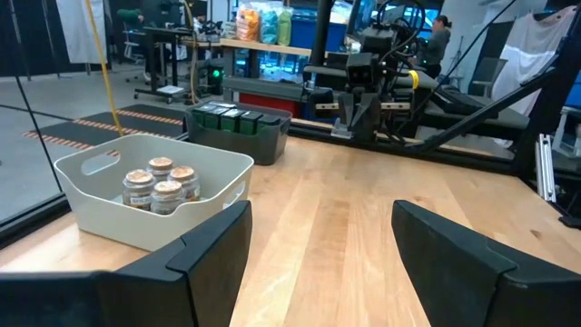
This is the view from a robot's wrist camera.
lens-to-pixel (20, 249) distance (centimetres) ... 30.4
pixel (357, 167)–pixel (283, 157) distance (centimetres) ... 15.5
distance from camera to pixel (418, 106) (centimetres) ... 96.3
